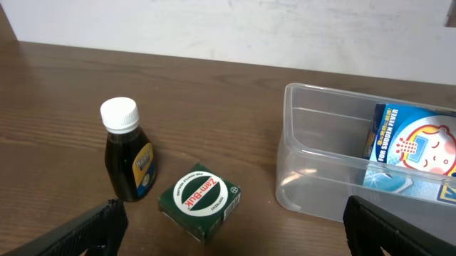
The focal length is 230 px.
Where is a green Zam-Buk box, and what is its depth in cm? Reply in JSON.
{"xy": [198, 202], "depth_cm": 23.1}
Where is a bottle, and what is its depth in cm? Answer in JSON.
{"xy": [129, 153], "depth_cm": 21.5}
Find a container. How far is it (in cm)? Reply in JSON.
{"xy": [322, 167], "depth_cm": 20.2}
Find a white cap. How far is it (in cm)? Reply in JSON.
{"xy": [119, 109], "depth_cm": 20.1}
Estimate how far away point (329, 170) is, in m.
0.200
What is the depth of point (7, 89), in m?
0.406
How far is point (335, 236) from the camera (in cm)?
24.2
